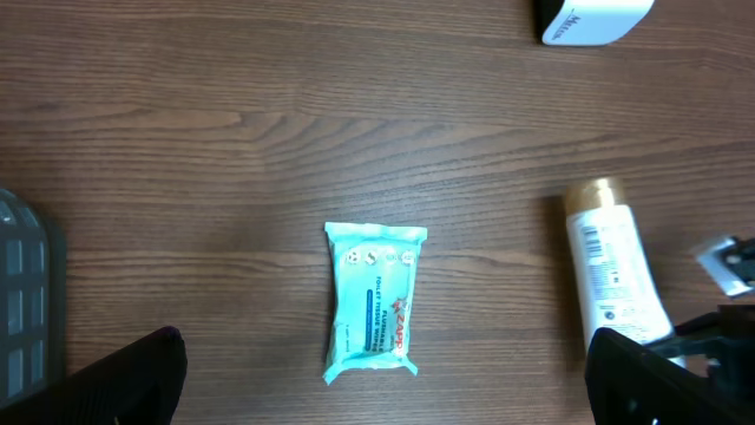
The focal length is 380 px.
The forward offset of the packet at (373, 248) from the gripper's fingertips along the gripper's pointing direction is 0.204 m.
To be in line with the tube at (619, 302), the fingertips should slide 0.194 m to the right.
The arm's lateral step to align the jaws with the packet at (373, 248) is 0.005 m to the left.
From the viewpoint of this photo, the tube at (619, 302) is 0.306 m away.
